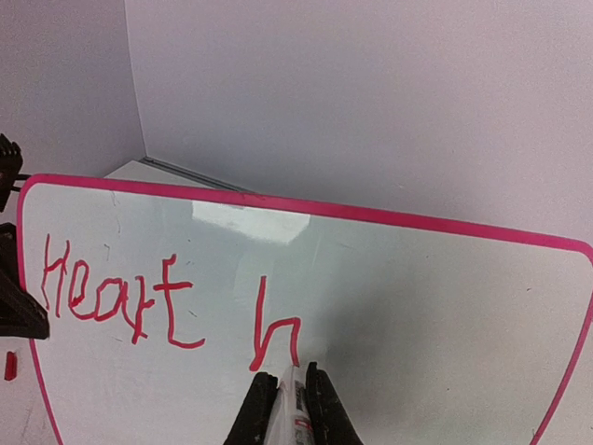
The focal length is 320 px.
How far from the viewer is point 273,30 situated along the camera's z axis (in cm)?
43.9

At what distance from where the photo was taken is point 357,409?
0.461 ft

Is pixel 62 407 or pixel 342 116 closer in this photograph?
pixel 62 407

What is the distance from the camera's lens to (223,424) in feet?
0.494

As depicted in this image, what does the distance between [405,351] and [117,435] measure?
7.80 inches

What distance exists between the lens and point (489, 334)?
12.8cm

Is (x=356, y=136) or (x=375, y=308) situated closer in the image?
(x=375, y=308)

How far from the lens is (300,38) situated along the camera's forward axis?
42.9cm

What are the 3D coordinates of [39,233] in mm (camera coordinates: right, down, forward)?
(-155, 7, 151)

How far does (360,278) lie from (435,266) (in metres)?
0.033

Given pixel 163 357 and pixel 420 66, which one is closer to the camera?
pixel 163 357

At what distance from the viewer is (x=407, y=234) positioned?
0.127 meters

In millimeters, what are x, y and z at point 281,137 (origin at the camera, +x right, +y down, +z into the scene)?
(-26, -148, 547)

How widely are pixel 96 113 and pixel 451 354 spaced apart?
754 mm

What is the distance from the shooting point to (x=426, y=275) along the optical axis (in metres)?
0.129

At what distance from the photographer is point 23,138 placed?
449mm

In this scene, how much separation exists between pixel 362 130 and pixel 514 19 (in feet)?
0.907

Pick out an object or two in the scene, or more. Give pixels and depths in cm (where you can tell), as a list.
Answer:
- marker (292,410)
- whiteboard (435,307): 13.0 cm
